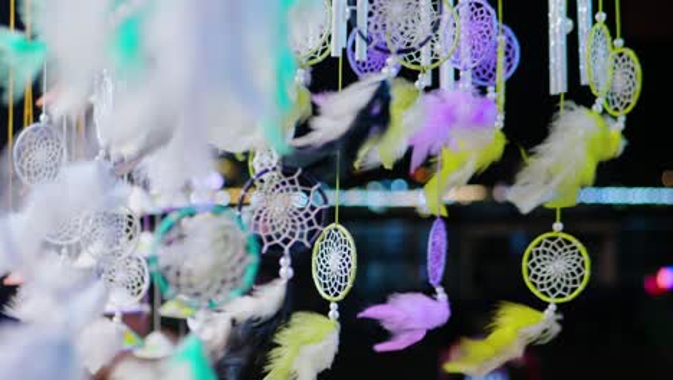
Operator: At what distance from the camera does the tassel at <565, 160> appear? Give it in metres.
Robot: Around 1.154 m.
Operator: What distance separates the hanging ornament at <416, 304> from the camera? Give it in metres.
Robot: Around 1.153 m.
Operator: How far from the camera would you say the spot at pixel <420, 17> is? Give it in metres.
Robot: Around 1.090 m.
